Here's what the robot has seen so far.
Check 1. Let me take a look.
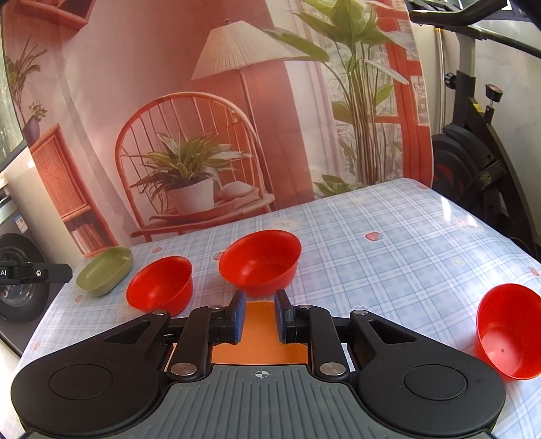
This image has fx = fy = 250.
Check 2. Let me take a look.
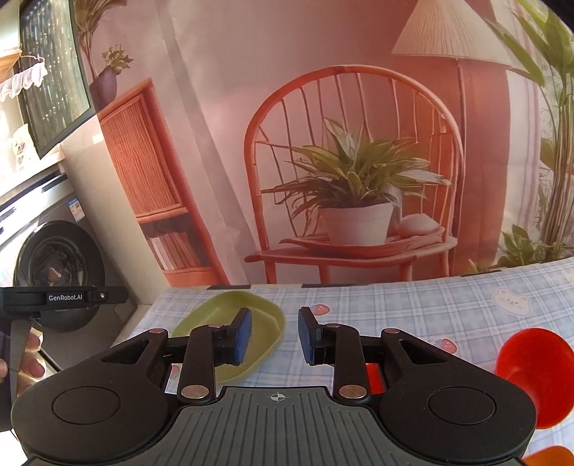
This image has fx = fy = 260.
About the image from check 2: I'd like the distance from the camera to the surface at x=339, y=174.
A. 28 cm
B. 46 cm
B
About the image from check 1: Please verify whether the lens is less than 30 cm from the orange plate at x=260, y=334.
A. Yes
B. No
A
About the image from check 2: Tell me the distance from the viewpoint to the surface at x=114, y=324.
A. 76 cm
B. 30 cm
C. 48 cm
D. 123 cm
D
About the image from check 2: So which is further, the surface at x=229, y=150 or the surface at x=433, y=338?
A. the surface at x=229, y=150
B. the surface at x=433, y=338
A
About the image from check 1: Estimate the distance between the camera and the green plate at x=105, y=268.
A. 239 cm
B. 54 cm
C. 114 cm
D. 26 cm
B
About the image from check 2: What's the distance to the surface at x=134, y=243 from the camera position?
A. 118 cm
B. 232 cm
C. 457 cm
A
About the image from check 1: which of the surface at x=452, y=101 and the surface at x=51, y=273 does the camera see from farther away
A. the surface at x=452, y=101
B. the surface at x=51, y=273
A
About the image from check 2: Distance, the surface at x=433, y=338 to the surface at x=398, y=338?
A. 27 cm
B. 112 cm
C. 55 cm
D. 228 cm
A
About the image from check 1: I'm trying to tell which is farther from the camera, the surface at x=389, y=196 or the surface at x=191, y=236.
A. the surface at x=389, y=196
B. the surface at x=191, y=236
B
